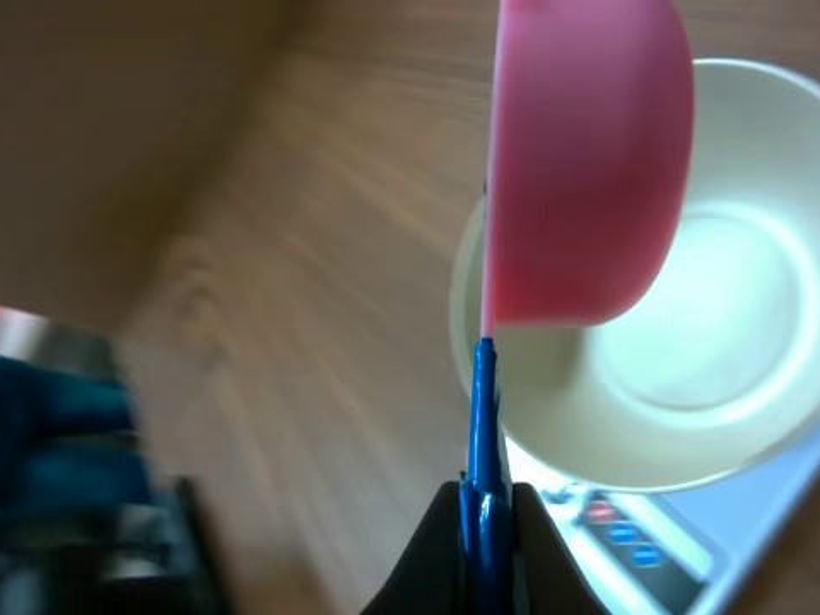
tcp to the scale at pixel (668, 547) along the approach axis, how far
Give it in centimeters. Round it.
roughly 11 centimeters
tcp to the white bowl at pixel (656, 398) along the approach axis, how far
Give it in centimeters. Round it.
roughly 14 centimeters
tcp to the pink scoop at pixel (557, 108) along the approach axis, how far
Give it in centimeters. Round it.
roughly 2 centimeters
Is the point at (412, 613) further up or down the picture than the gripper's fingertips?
down
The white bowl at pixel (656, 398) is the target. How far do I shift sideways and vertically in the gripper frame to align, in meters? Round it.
right: 0.07 meters; down: 0.07 meters
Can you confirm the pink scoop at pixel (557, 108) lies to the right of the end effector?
yes
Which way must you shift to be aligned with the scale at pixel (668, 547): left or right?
right
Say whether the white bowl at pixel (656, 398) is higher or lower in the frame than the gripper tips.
higher
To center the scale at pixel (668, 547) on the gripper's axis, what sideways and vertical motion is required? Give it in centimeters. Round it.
right: 8 centimeters; down: 13 centimeters
